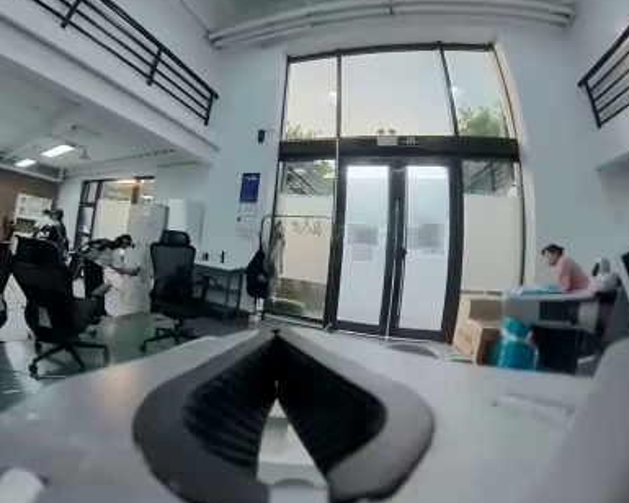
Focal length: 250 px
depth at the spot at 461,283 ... 2.972 m.
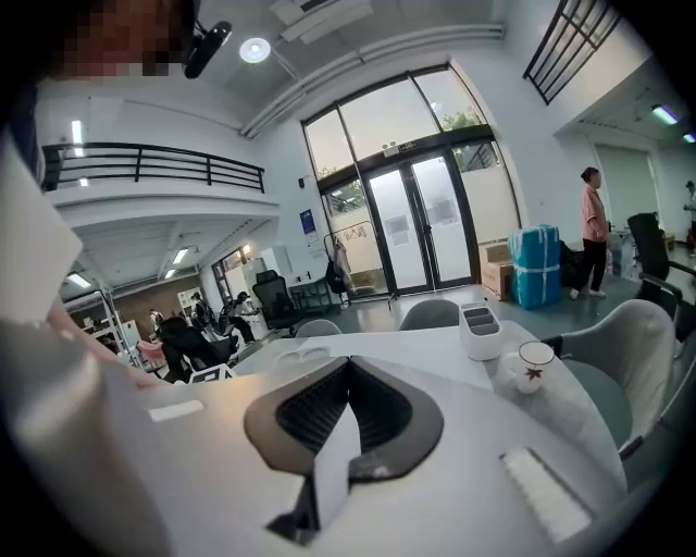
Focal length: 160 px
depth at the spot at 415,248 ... 2.693 m.
